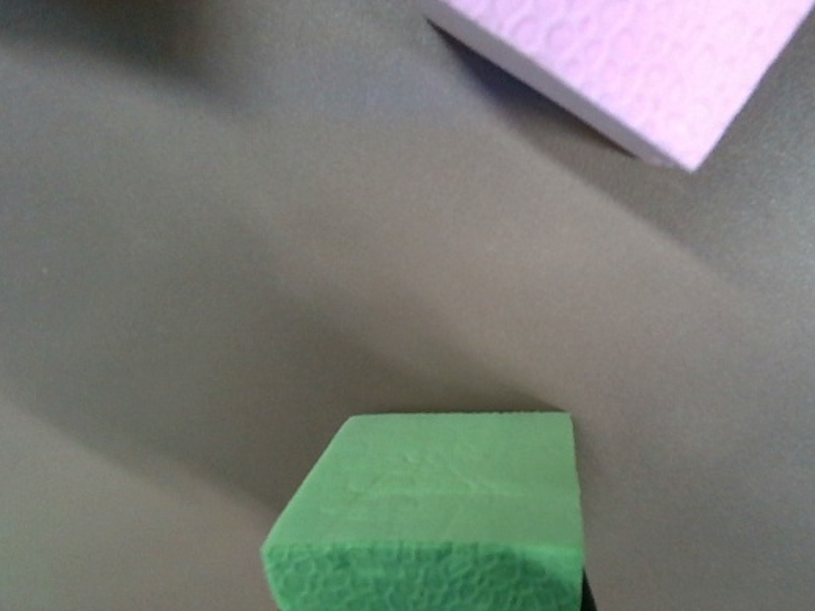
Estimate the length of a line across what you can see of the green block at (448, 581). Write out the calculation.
Actual size ≈ 5.8 cm
Edges: (269, 581), (580, 581)
Size in pixels = 580 - 269 = 311 px
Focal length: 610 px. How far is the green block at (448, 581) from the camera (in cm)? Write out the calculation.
Depth = focal length × actual size / size in pixels = 610 × 5.8 / 311 = 11.4 cm
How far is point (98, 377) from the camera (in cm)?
17.8
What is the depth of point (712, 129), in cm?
7.8
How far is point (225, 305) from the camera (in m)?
0.16
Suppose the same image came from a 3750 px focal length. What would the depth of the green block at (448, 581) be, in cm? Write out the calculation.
Depth = focal length × actual size / size in pixels = 3750 × 5.8 / 311 = 69.9 cm
